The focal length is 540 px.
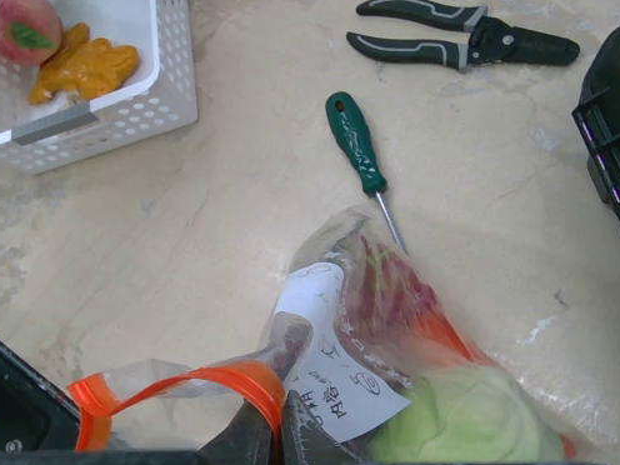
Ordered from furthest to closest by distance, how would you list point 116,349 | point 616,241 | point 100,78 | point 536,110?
point 100,78, point 116,349, point 536,110, point 616,241

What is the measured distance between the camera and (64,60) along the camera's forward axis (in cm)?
53.7

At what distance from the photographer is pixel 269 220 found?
17.58 inches

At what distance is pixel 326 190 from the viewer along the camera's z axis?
43.9cm

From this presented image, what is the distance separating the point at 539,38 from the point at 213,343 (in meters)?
0.34

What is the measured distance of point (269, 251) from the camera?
439mm

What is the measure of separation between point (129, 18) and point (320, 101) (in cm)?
23.7

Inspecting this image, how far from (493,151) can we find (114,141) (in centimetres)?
32.9

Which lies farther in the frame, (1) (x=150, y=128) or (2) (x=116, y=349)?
(1) (x=150, y=128)

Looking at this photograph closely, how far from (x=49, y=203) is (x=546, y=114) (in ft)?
1.47

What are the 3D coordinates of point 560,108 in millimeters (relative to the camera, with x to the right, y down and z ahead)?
(180, -89, 404)

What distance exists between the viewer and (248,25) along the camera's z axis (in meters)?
0.51

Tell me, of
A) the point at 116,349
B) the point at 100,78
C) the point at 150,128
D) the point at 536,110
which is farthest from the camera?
the point at 100,78

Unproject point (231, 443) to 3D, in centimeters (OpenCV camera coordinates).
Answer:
(-1.4, 3.7, 9.3)

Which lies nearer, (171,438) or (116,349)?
(171,438)

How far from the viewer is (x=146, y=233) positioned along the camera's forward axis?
48.0 centimetres

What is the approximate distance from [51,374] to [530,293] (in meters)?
0.40

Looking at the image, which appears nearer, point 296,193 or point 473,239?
point 473,239

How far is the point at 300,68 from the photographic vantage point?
1.575ft

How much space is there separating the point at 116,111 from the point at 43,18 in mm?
143

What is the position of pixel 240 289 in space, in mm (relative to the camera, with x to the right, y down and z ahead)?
(-57, 46, 437)

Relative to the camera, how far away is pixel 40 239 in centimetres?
51.5

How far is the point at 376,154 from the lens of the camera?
0.44 metres
